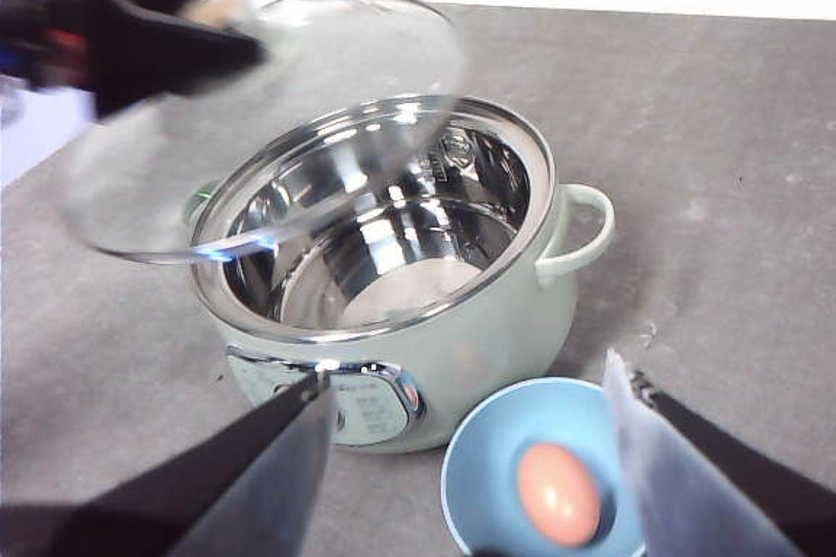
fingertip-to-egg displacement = 0.05 metres to the right, 0.18 metres down, 0.17 metres forward.
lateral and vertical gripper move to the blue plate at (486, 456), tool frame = 0.01 metres to the right, 0.18 metres down.
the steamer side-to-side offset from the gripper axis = 0.02 metres to the left.
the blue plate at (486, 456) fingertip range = 0.27 metres.
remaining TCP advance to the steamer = 0.19 metres.
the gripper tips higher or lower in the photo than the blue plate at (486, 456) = Higher.
